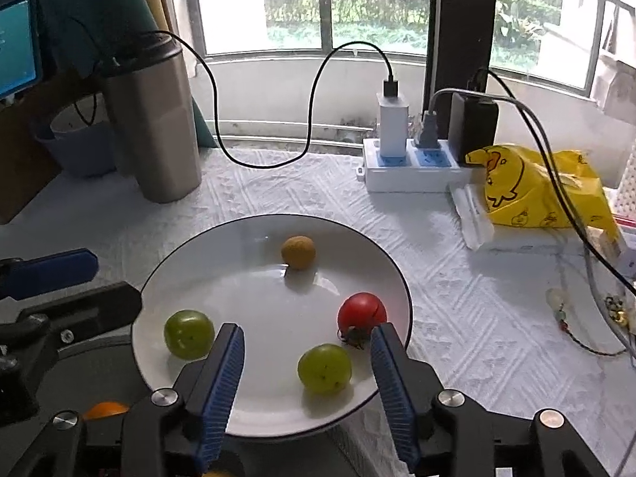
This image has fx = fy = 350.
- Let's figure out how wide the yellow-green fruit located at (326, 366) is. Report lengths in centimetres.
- roughly 2.9 cm
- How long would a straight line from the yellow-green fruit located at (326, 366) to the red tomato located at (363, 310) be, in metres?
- roughly 0.041 m
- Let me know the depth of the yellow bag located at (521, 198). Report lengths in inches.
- roughly 9.4 in
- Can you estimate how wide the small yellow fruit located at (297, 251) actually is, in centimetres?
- roughly 2.5 cm
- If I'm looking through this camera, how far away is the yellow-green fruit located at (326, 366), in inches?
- roughly 6.9 in
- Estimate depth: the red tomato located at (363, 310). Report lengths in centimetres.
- roughly 19.8 cm
